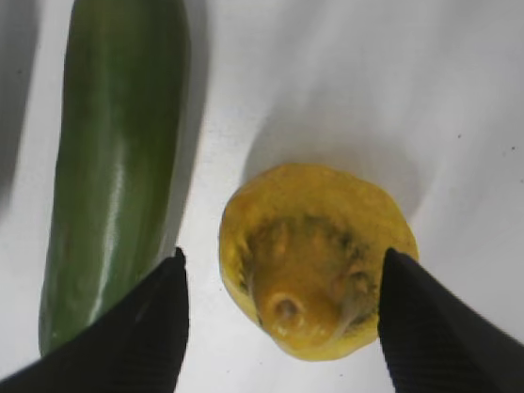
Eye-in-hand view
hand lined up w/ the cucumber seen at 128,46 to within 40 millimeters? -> No.
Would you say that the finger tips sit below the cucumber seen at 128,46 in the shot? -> Yes.
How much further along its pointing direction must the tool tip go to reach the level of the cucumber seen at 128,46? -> 4.9 centimeters.
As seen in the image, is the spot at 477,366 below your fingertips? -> Yes.
